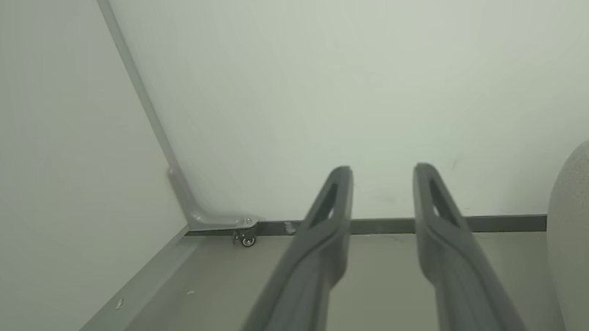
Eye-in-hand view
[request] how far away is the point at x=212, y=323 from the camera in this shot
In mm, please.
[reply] 864 mm.
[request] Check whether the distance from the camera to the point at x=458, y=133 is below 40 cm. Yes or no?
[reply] No.
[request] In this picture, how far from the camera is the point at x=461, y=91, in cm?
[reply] 73.1 cm.
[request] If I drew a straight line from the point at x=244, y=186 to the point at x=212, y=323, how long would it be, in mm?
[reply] 382 mm.
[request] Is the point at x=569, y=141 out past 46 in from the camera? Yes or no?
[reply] No.
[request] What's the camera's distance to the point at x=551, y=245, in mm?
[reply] 501 mm.
